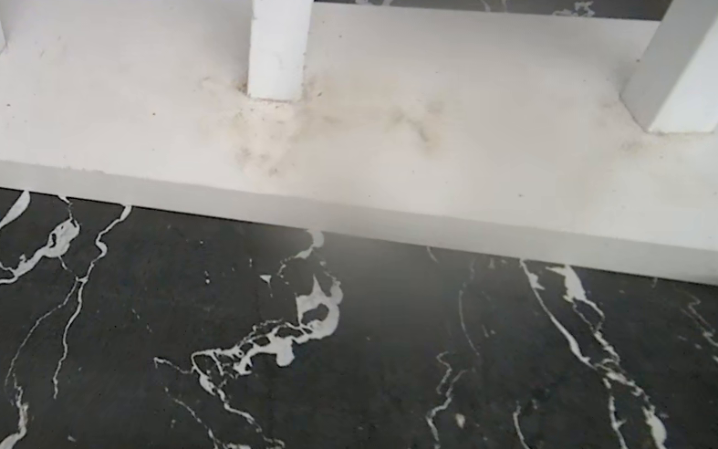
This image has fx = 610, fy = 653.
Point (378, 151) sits 271 millimeters from the camera.
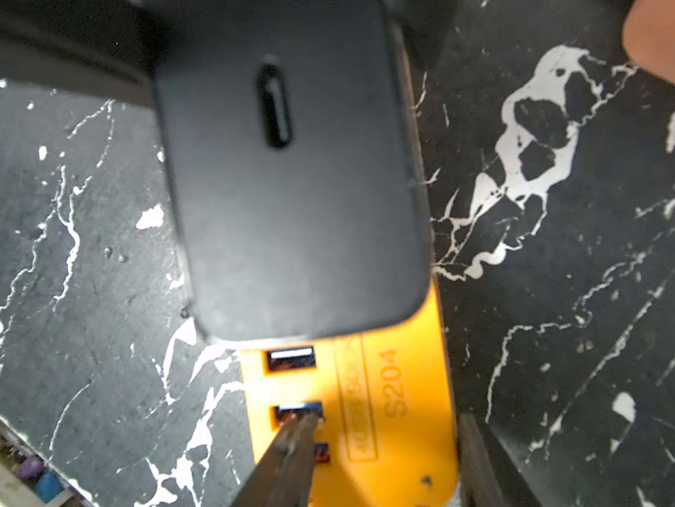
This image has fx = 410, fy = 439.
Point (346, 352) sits 92 millimeters from the camera.
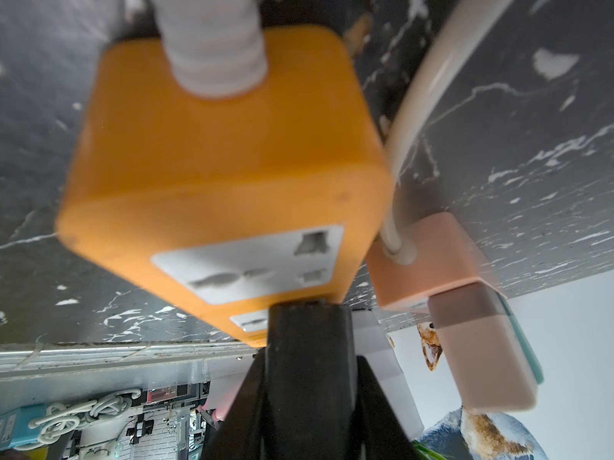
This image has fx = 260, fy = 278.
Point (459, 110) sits 70 millimeters from the camera.
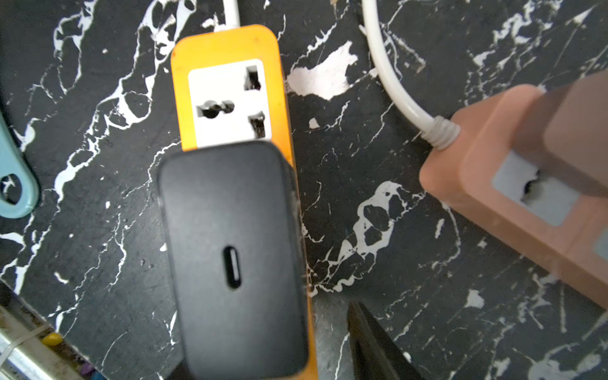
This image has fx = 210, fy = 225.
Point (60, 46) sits 127 millimeters from the camera.
